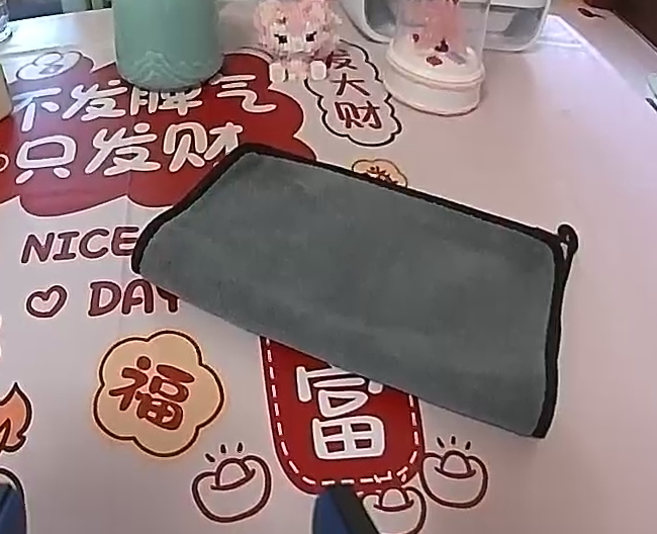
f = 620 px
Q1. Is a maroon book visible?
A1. no

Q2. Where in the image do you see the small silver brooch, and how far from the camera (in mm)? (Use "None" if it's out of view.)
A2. None

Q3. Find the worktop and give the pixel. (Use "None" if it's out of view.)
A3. <620, 245>

